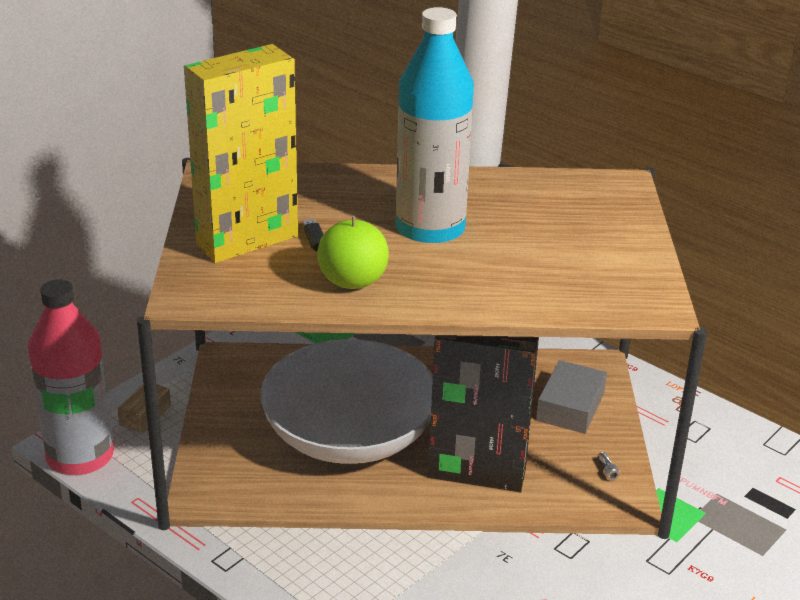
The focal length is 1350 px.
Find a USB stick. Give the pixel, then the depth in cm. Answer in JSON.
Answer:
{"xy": [313, 233], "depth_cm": 128.5}

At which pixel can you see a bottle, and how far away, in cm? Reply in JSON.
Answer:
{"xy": [434, 135], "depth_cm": 123.1}

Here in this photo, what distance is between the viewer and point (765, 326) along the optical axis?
3225 millimetres

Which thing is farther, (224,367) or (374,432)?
(224,367)

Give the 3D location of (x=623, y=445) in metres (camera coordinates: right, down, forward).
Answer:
(0.234, 0.153, 1.419)

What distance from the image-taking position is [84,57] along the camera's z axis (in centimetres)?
169.3

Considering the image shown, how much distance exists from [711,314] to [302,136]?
136.2 centimetres

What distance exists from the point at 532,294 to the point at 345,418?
1.004ft

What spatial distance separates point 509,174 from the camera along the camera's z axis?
1412mm

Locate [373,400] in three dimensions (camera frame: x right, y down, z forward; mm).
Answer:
(-29, 109, 1462)

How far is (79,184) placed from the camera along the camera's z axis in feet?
5.80

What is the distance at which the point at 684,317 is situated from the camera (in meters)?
1.20

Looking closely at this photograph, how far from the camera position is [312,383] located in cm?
146.2

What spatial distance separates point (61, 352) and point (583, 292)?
1.632 feet

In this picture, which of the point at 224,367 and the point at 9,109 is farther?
the point at 9,109

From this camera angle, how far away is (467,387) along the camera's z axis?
1295mm

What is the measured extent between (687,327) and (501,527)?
0.28m

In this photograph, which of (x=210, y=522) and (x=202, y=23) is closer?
(x=210, y=522)

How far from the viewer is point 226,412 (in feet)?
4.75
